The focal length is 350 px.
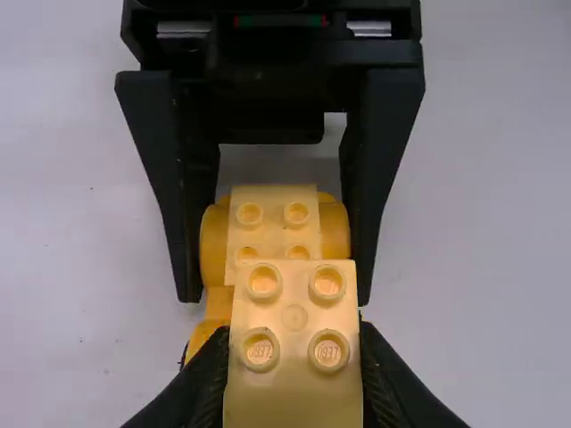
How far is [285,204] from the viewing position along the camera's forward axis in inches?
4.90

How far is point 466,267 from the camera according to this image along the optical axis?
15.6 cm

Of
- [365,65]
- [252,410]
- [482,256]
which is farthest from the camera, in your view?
[482,256]

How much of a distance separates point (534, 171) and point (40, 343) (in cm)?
24.6

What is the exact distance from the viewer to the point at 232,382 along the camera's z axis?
0.08 meters

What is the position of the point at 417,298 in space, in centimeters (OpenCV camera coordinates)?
(5.3, 3.5, 14.9)

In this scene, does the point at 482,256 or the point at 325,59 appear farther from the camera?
the point at 482,256

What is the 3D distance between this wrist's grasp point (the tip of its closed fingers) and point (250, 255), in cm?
3.4

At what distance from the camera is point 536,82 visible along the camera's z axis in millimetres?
218

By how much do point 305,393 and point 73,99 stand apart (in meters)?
0.22

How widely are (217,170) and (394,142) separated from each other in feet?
0.28

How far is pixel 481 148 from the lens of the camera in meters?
0.19

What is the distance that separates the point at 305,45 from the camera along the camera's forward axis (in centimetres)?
10.9

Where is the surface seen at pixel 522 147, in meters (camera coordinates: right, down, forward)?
(0.127, -0.039, 0.191)

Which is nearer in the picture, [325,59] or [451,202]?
[325,59]

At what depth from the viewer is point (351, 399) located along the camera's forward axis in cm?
8.0

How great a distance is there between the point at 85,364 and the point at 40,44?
0.22 meters

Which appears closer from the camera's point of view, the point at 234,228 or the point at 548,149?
the point at 234,228

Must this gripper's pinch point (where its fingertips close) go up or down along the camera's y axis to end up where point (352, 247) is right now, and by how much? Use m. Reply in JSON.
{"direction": "up", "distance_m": 0.024}

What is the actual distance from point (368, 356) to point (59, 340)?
0.13 m

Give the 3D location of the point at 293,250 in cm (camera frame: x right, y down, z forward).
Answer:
(0.0, 1.1, 11.6)

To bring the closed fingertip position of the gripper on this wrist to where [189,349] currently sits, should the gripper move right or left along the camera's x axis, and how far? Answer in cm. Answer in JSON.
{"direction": "left", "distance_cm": 3.3}

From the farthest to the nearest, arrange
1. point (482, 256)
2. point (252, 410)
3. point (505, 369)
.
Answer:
point (482, 256) → point (505, 369) → point (252, 410)

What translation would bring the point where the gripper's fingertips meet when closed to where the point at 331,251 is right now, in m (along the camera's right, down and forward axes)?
(0.013, -0.022, 0.027)

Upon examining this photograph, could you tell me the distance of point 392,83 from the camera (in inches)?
4.13

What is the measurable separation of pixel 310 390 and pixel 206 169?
3.62 inches

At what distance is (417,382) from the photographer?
0.06 meters
